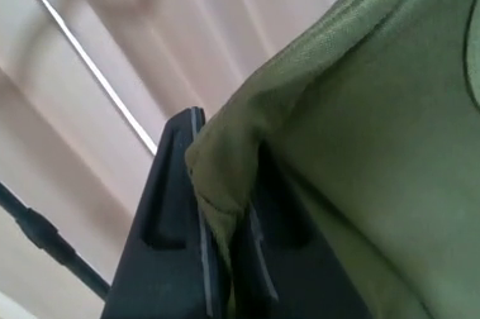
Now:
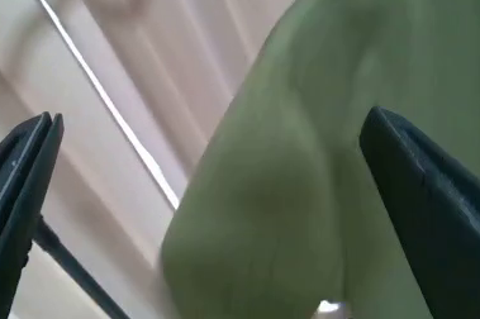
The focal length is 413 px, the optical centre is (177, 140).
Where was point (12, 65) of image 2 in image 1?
[20, 71]
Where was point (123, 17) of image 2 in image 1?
[131, 15]
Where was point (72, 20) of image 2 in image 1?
[78, 23]
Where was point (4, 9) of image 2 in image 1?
[7, 15]
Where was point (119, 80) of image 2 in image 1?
[130, 82]
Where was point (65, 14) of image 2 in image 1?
[70, 17]
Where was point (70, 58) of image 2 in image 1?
[78, 62]
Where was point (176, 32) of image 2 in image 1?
[188, 28]
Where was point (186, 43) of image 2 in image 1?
[199, 40]
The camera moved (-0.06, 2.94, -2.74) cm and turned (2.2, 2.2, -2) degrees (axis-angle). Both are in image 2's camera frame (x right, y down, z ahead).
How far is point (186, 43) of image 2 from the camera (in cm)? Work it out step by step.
Match in image 1: (199, 40)
Lens distortion: small
Without the rotation = (199, 40) rotated by (-2.2, -2.2, 2) degrees = (186, 57)
Disparity in y = 57 - 43 = 14 px
Pixels from centre = 57 - 140 = -83 px
Depth = (focal length * move down - pixels from centre * move ahead) / disparity = (413 * 2.94 - (-83) * (-2.74)) / 14 = (1214.22 - 227.42) / 14 = 986.8 / 14 = 70.5 cm
